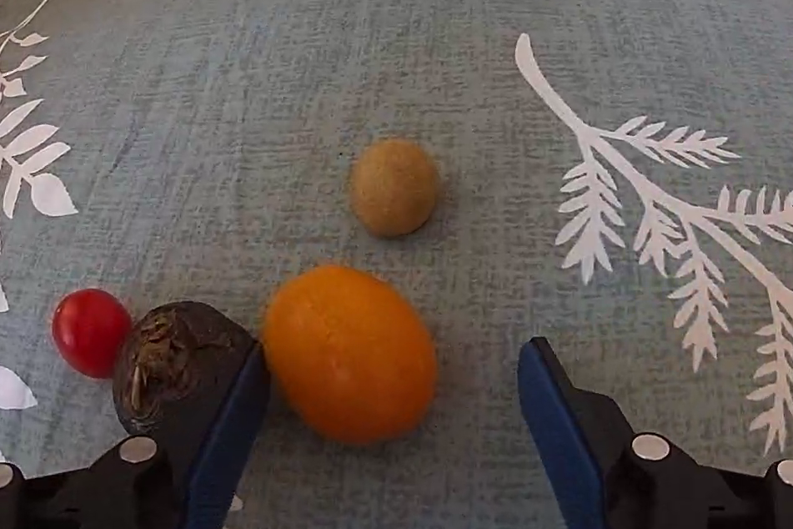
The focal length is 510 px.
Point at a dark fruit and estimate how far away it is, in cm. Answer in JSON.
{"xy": [175, 366], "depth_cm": 11.3}
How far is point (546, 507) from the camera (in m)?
0.10
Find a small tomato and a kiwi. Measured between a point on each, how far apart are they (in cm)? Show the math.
Small tomato: at (89, 333), depth ≈ 12.3 cm
Kiwi: at (396, 188), depth ≈ 13.8 cm
Gap in the image plane ≈ 9.4 cm
Depth gap = 13.8 - 12.3 = 1.5 cm
Distance = sqrt(gap in the image plane^2 + depth gap^2) = sqrt(9.4^2 + 1.5^2) = 9.5 cm
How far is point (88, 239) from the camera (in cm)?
16.9
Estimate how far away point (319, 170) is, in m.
0.17
